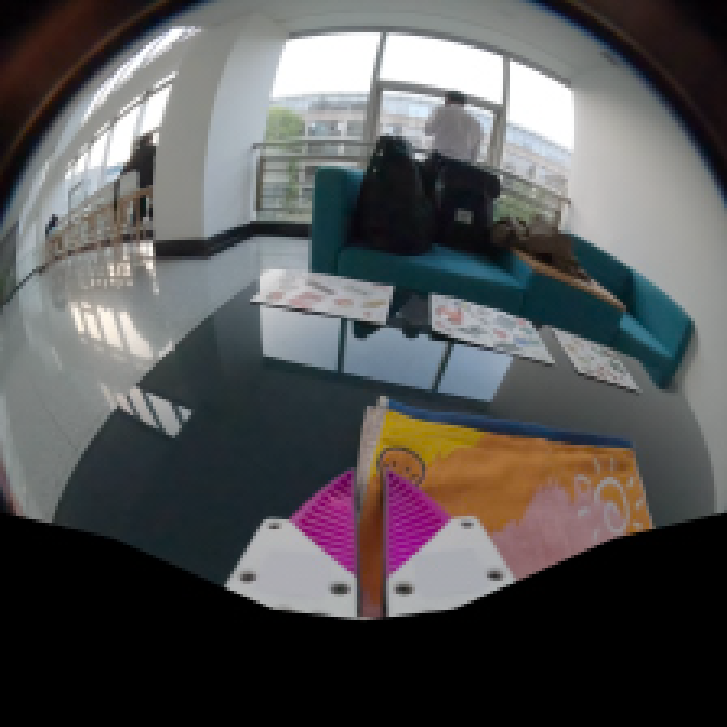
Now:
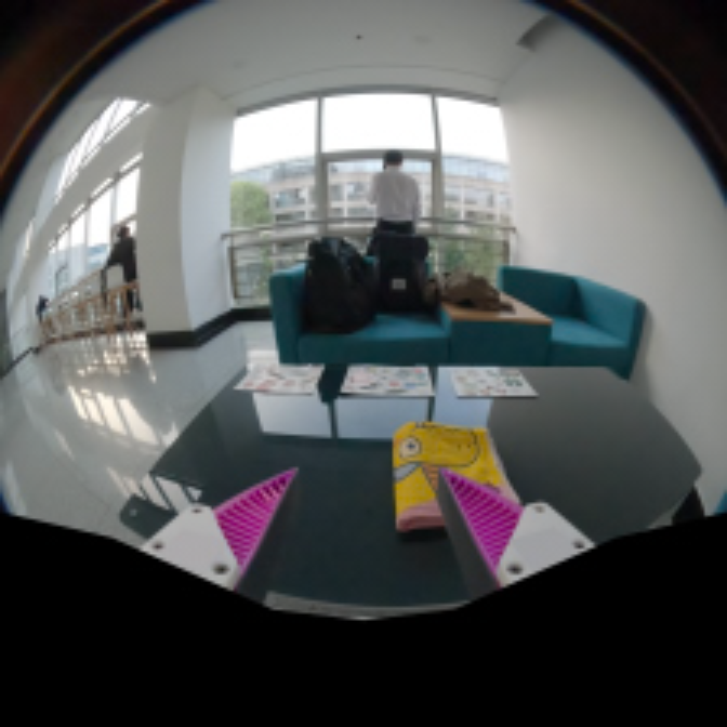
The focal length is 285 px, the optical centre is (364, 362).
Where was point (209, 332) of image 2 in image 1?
[223, 243]
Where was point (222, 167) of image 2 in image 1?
[264, 83]
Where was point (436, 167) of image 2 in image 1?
[500, 119]
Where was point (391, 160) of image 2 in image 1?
[455, 99]
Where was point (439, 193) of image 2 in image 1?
[499, 145]
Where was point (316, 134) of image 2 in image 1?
[375, 64]
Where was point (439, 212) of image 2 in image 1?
[497, 163]
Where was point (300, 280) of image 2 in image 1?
[357, 180]
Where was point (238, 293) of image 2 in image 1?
[261, 206]
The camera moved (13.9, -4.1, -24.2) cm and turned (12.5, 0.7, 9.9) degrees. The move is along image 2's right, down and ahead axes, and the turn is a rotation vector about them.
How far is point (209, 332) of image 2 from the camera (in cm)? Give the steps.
In image 1: (223, 243)
Lens distortion: too large to triangulate
Estimated depth ≈ 263.6 cm
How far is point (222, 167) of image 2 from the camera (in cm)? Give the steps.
In image 1: (264, 83)
Lens distortion: too large to triangulate
Estimated depth ≈ 230.9 cm
